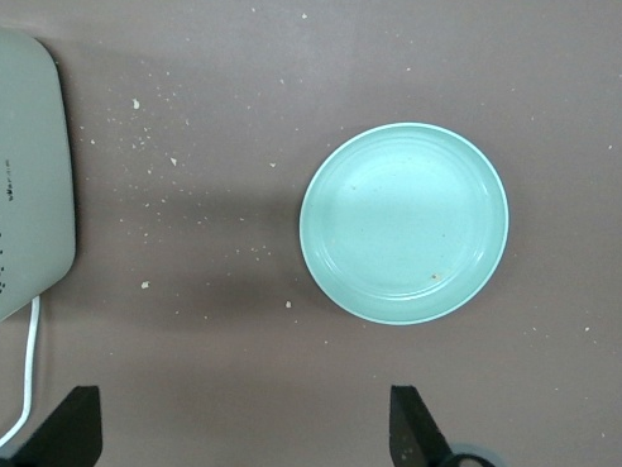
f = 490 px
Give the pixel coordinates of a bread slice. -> No bread slice in this image.
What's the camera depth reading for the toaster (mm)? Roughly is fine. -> Approx. 347 mm.
